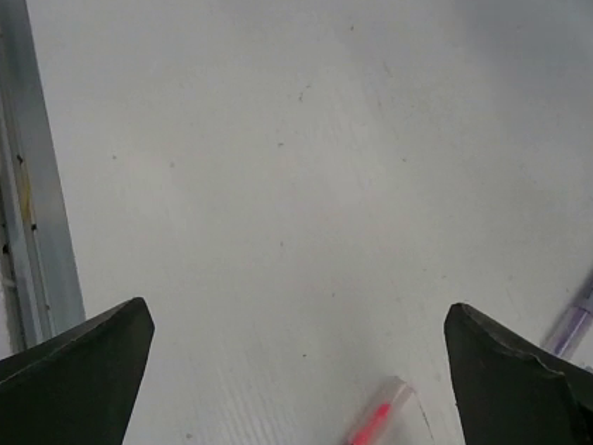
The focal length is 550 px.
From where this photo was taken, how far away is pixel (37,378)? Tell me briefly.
Estimated at 9.2 cm.
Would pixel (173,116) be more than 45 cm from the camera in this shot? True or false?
False
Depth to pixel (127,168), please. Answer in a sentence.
It's roughly 33.8 cm from the lens.
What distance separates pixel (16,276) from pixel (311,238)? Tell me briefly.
Just about 17.7 cm.
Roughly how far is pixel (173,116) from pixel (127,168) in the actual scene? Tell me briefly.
Estimated: 4.3 cm.
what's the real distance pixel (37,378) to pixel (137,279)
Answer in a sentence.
That's roughly 22.4 cm.
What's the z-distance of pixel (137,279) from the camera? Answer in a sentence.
Pixel (137,279) sits about 31.1 cm away.
